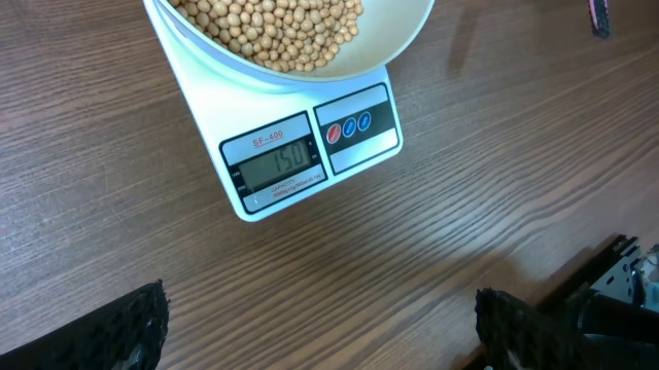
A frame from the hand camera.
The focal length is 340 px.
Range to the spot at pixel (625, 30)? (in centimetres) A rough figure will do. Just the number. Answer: 44
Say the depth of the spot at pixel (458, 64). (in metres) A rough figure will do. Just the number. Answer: 0.33
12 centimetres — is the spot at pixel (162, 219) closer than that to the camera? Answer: no
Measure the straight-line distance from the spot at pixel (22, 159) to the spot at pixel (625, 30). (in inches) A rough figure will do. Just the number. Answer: 26
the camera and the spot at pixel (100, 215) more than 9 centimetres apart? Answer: yes
